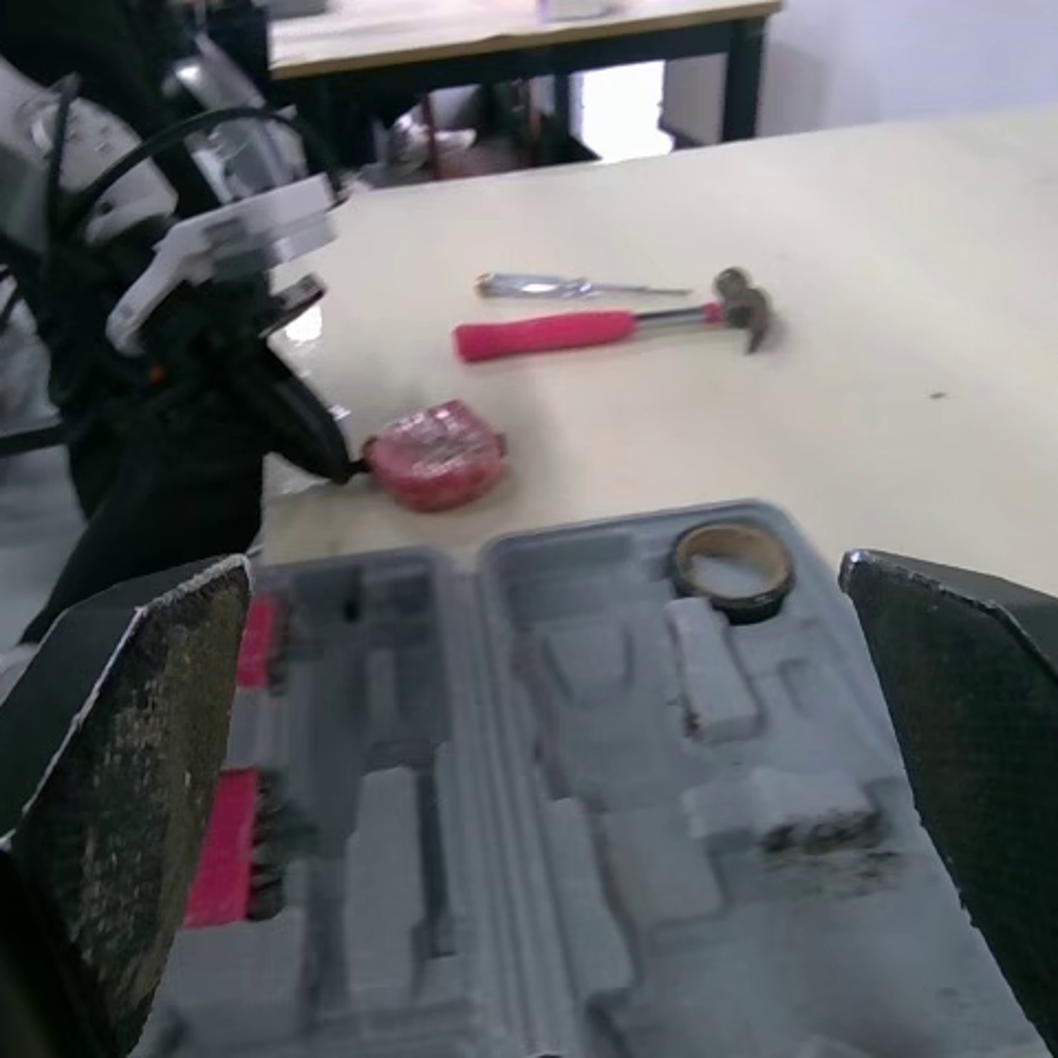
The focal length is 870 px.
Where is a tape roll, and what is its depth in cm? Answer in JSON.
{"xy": [726, 541], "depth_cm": 31.7}
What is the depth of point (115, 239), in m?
0.335
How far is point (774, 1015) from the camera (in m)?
0.202
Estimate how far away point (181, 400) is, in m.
0.367
